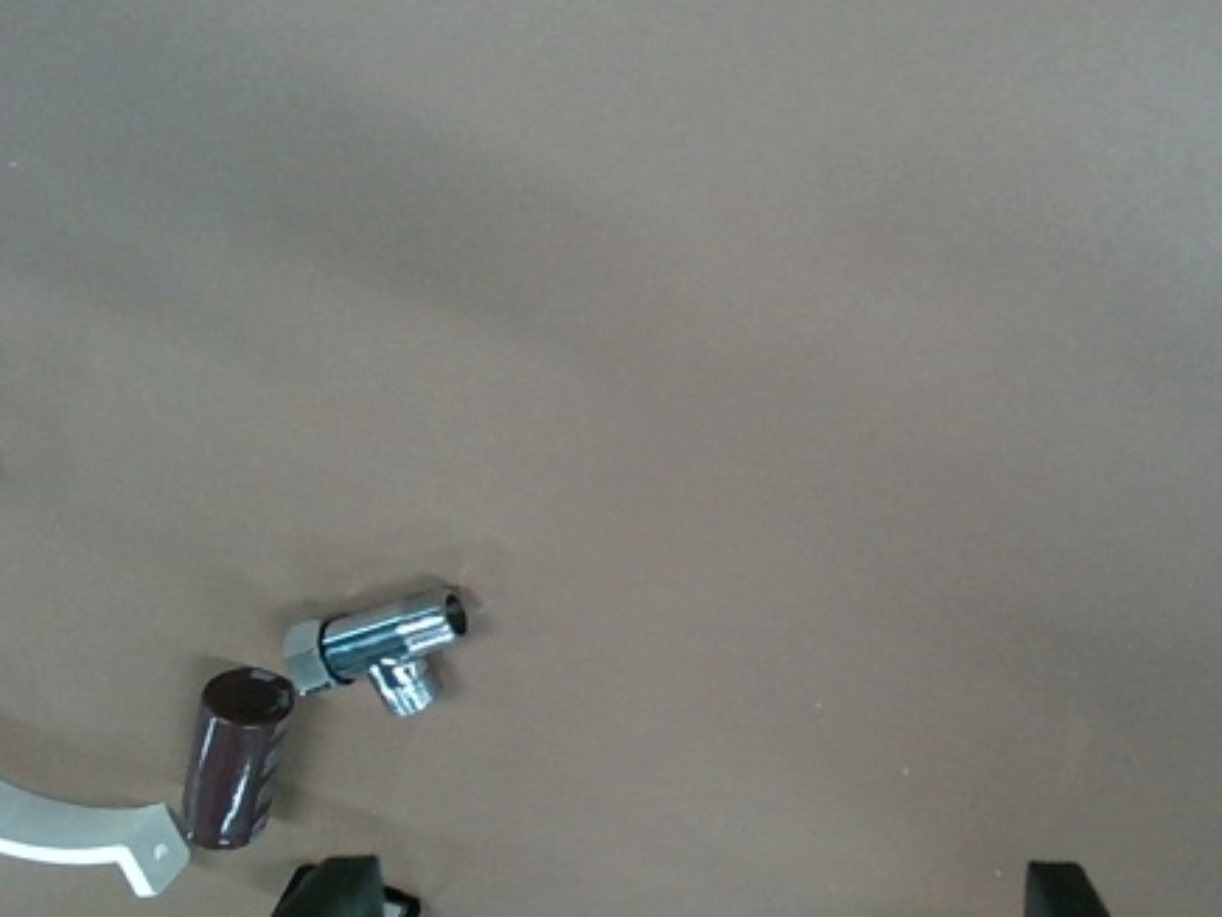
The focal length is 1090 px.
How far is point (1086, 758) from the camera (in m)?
0.385
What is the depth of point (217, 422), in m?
0.344
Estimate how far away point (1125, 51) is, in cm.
28.8
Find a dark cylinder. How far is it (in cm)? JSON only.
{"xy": [248, 702], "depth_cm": 37.1}
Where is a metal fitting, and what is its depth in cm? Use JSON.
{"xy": [385, 646], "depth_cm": 35.5}
